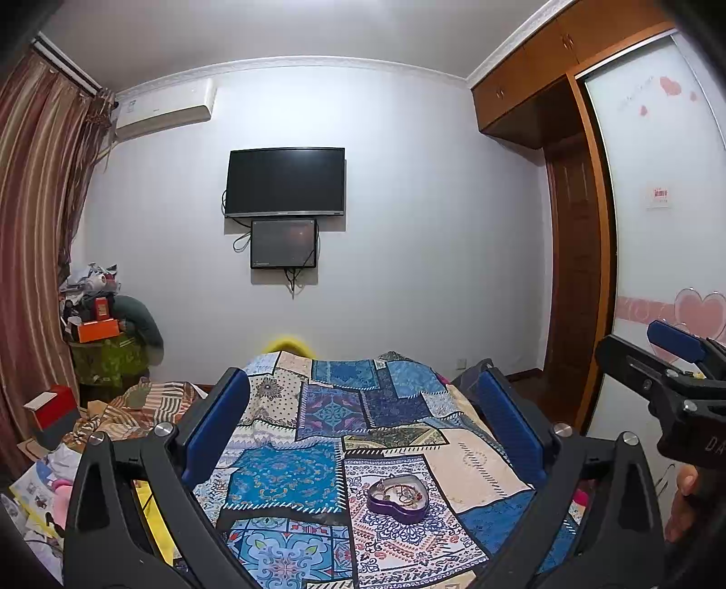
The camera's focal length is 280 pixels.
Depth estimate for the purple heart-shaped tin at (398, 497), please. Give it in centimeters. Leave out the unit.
37.1
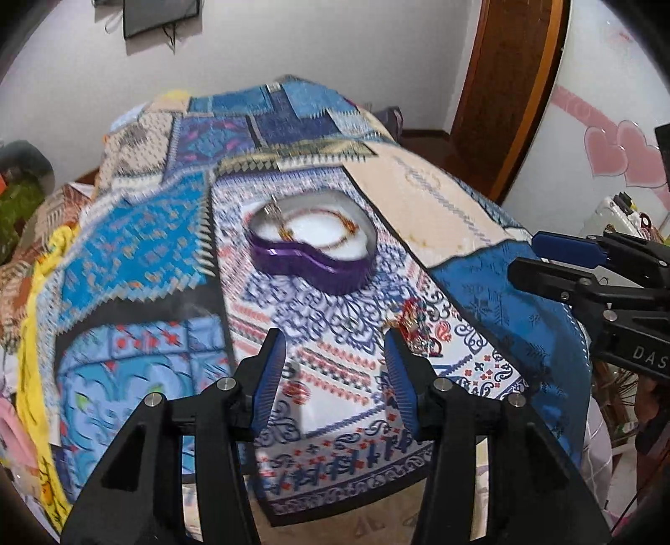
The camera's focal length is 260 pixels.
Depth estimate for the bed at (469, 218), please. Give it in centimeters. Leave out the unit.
28.5
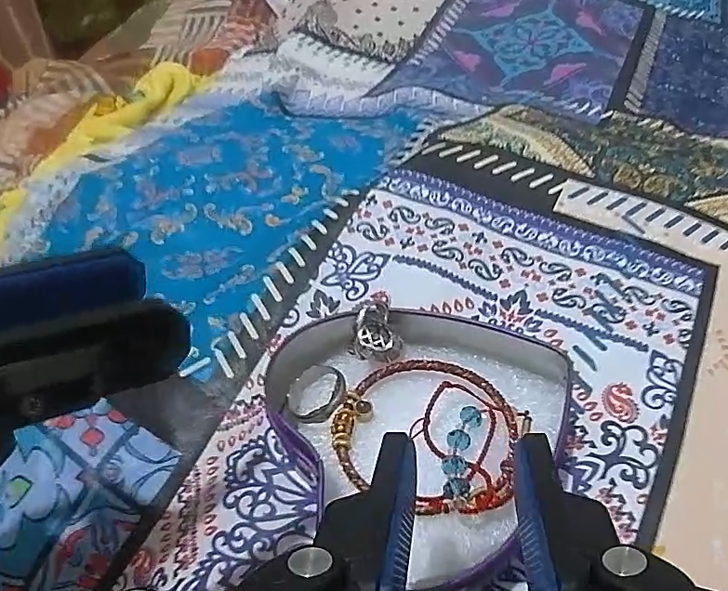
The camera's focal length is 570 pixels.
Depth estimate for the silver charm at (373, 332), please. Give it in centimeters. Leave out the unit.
20.2
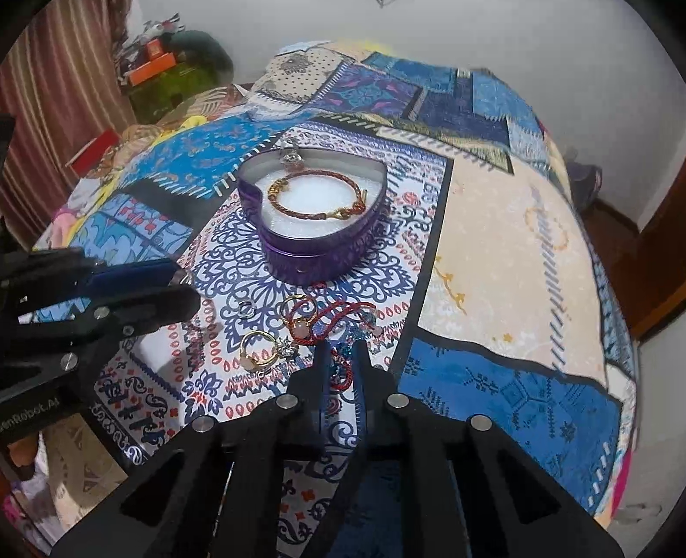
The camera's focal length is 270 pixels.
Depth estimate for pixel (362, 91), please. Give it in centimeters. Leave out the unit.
47.5
